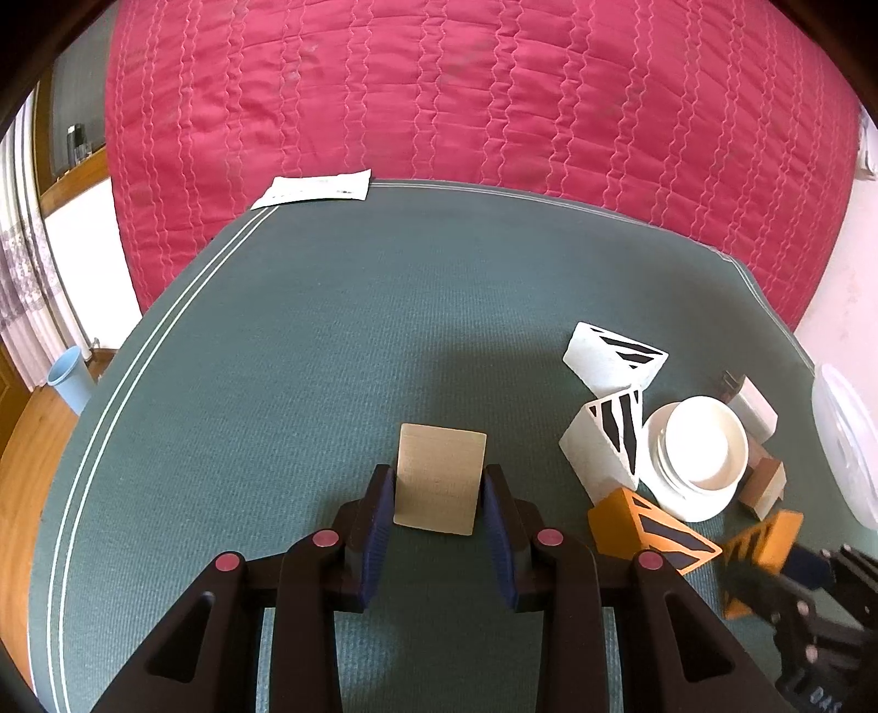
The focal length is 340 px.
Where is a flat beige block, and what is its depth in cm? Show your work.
Position in the image: (442, 472)
Edges: (395, 474), (479, 485)
Apparent size = √((479 − 395)² + (485 − 474)²) = 85 px
Physical size ≈ 3.0 cm
Depth = focal length × physical size ÷ apparent size = 340 × 3.0 ÷ 85 = 12.0 cm
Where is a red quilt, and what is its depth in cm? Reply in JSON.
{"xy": [467, 99], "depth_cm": 34.1}
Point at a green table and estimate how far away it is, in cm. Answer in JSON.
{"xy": [308, 351], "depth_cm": 18.1}
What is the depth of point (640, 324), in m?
0.231
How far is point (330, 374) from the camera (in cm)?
17.2
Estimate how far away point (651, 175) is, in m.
0.391
